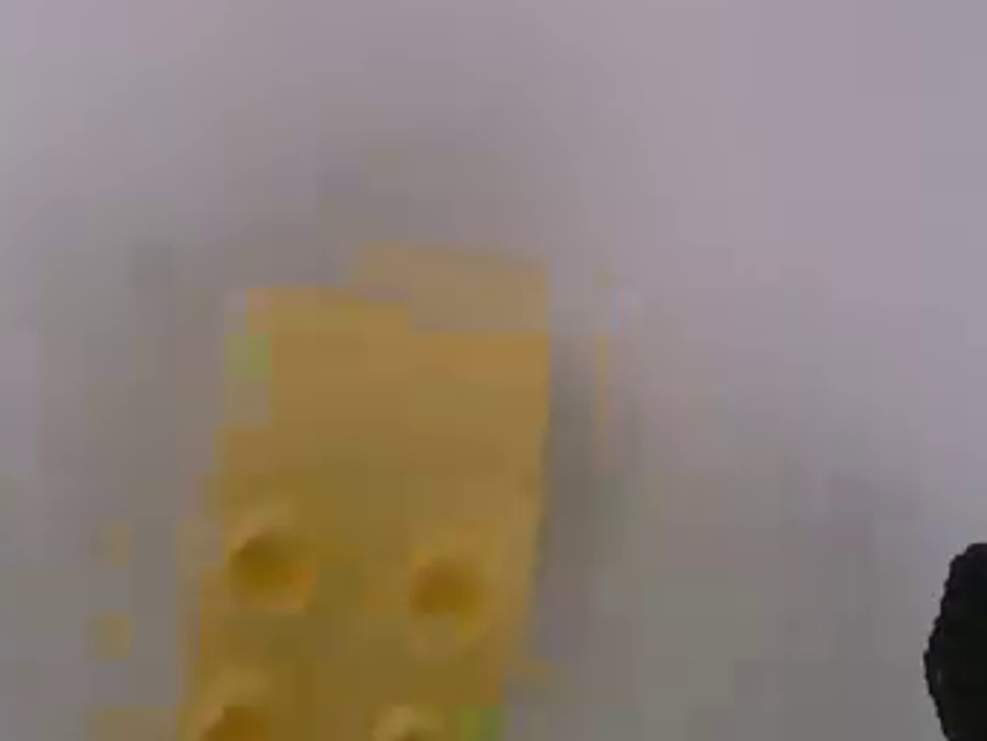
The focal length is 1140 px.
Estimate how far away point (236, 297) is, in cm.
13.0
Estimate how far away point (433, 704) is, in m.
0.108
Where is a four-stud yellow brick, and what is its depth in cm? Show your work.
Location: (378, 576)
Opposite edges: (205, 512), (537, 550)
Size in the image = √((537 - 205)² + (550 - 512)²) = 334 px
Actual size ≈ 3.2 cm
Depth = focal length × actual size / size in the image = 1140 × 3.2 / 334 = 10.9 cm
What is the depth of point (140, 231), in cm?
13.0
